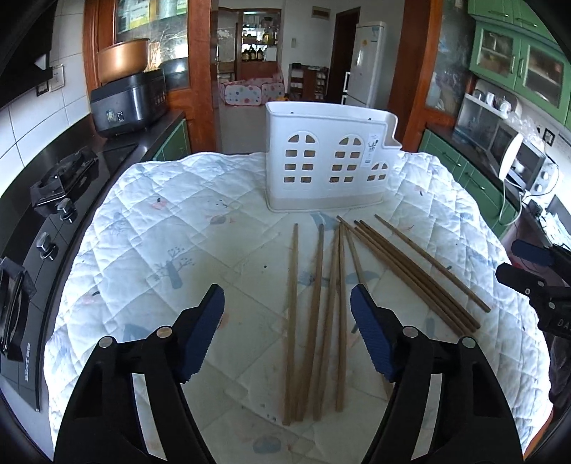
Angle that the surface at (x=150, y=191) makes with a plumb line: 90 degrees
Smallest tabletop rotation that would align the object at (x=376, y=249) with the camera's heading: 64 degrees
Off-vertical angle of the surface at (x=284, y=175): 0 degrees
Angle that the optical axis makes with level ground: 47 degrees
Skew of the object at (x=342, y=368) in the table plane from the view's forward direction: 6 degrees
